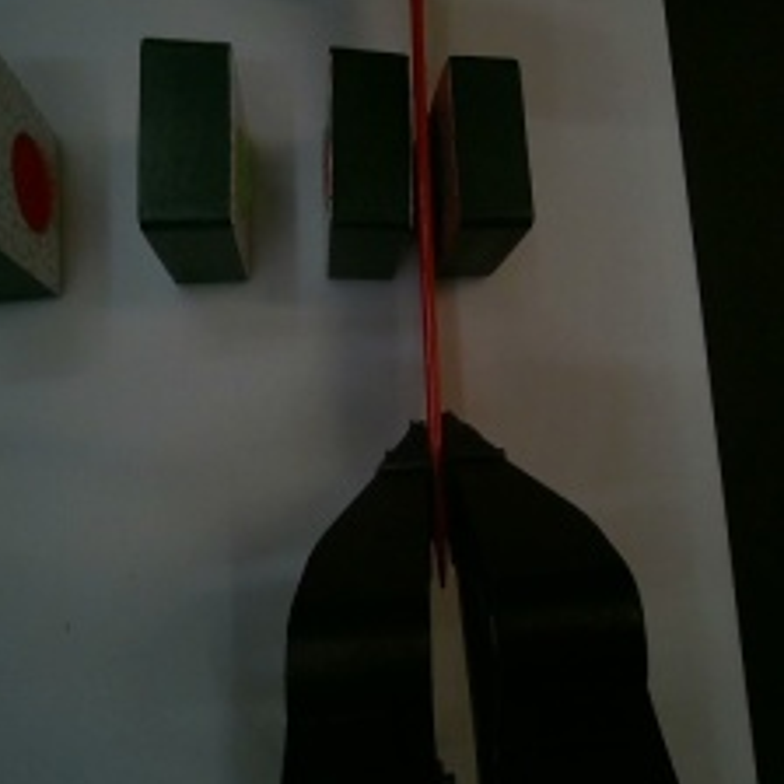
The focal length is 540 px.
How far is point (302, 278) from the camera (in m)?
0.154
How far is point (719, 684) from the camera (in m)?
0.161
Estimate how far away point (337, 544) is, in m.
0.086
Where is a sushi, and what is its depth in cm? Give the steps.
Position in the image: (194, 166)
Endpoints: (138, 161), (232, 161)
Size in pixels = 232 − 138 = 94 px
Physical size ≈ 2.0 cm
Depth = focal length × physical size ÷ size in pixels = 540 × 2.0 ÷ 94 = 11.5 cm
